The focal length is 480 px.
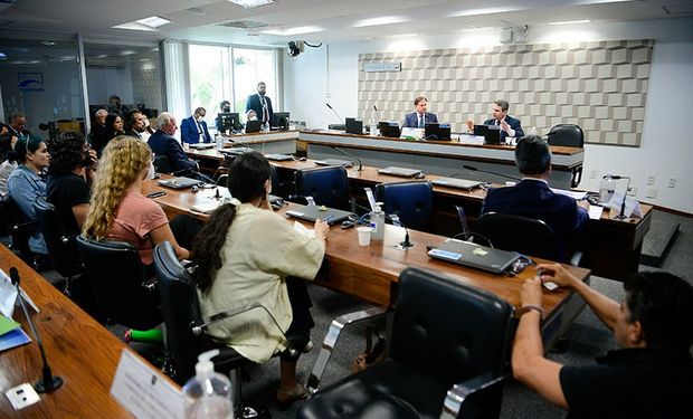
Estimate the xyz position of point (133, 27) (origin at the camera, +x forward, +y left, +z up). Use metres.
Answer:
(7.80, 3.47, 2.97)

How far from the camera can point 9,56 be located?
7879mm

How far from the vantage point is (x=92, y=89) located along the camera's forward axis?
868 centimetres

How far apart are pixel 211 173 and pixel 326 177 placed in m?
2.57

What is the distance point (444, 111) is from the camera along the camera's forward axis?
8.33 m

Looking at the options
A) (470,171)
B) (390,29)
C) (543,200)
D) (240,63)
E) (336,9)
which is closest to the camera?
(543,200)

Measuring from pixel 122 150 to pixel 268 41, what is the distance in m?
8.36

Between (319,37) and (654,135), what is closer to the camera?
(654,135)

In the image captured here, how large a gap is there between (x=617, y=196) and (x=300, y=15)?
499cm

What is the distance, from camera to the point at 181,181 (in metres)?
3.80

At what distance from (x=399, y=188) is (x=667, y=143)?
192 inches

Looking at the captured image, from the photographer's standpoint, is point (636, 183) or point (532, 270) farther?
point (636, 183)

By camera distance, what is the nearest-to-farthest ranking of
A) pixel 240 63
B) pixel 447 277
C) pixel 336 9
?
pixel 447 277, pixel 336 9, pixel 240 63

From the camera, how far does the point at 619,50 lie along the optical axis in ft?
21.0

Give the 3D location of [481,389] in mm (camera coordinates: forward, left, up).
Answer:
(1349, -380, -508)

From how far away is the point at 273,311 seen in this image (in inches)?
71.9

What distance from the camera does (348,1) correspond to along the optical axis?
5.48m

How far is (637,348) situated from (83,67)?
9.41 meters

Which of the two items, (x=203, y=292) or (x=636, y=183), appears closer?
(x=203, y=292)

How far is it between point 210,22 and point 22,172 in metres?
4.41

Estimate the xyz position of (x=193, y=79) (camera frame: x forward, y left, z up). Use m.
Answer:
(9.74, 3.11, 2.64)

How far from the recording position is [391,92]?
9.05 m

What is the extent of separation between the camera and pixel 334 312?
3.19m
